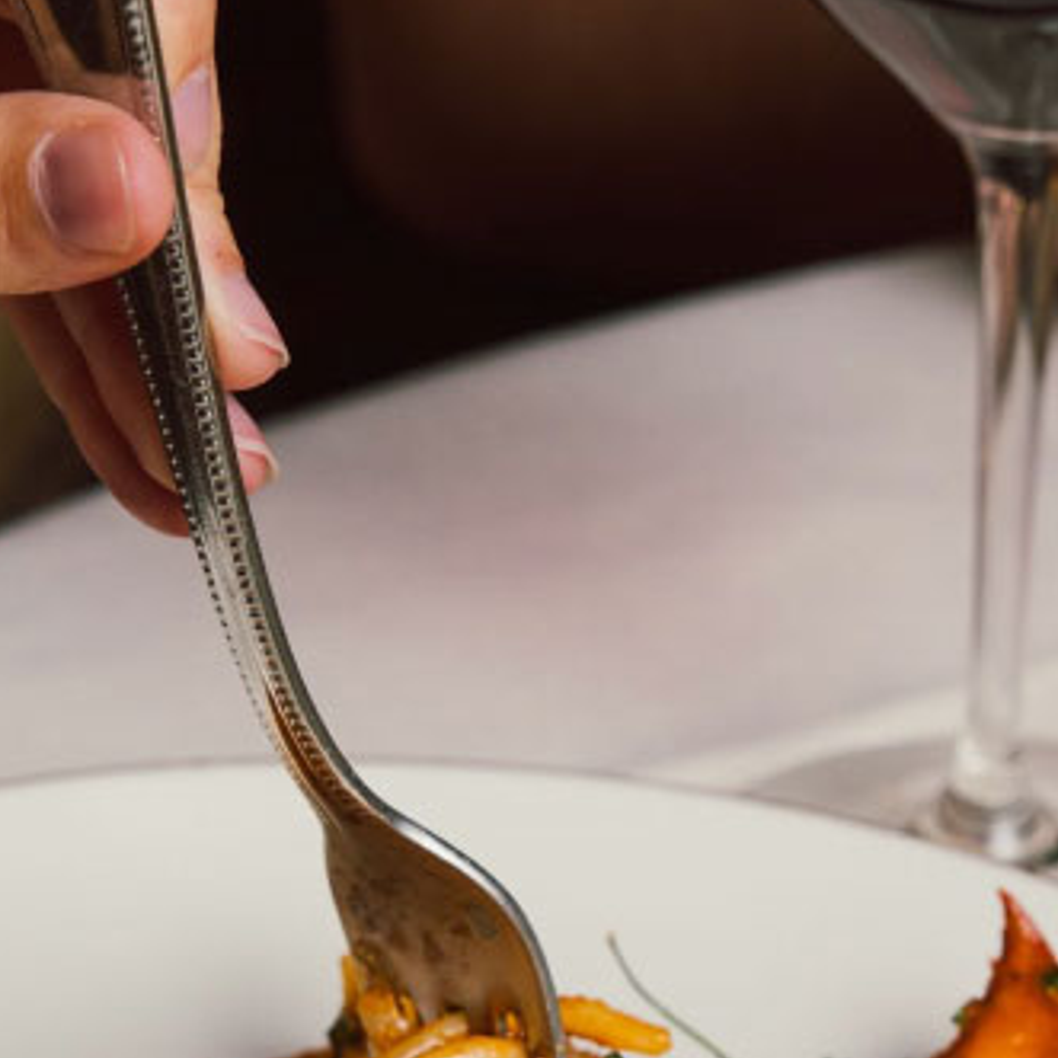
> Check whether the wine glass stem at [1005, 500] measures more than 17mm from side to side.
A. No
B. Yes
A
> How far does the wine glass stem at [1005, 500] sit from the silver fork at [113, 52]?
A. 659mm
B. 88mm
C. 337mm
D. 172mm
D
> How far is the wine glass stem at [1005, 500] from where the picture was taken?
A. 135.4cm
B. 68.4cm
B
